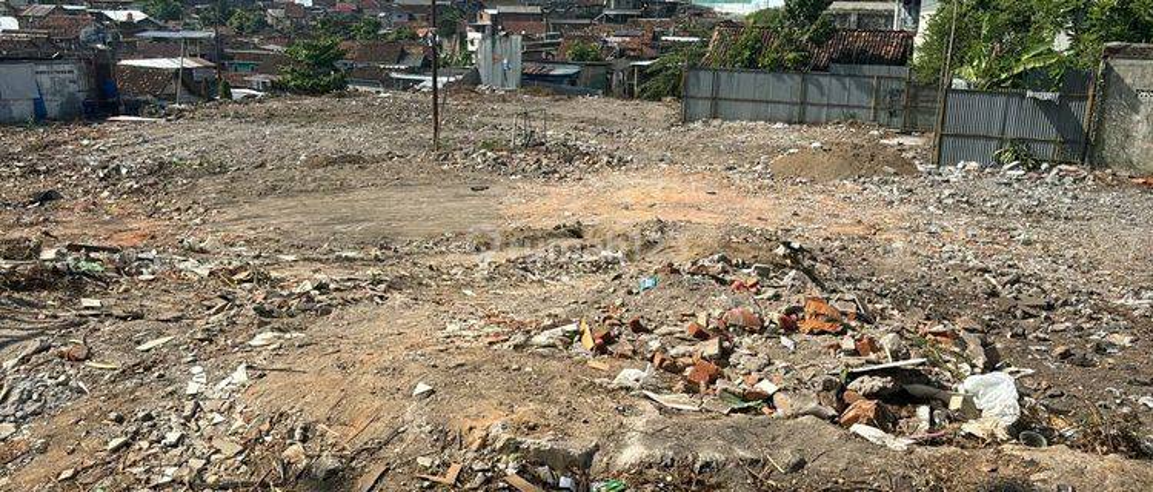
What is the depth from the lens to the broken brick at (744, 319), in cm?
688.7
